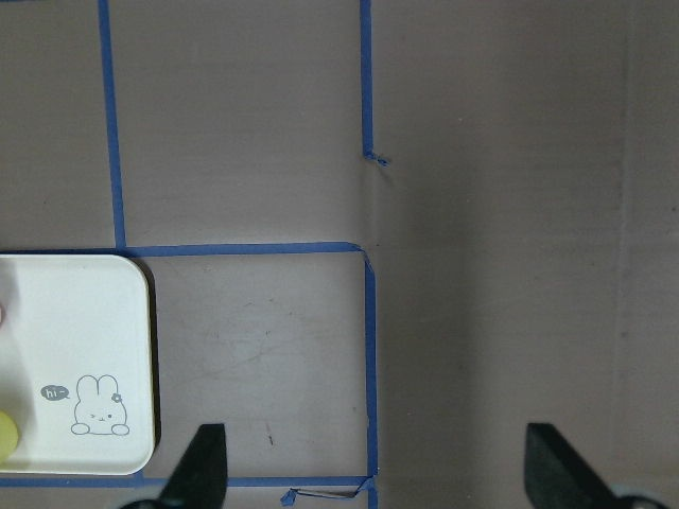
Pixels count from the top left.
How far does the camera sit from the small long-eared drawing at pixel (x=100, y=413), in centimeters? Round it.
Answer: 49 cm
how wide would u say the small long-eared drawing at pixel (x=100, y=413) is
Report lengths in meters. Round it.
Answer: 0.05 m
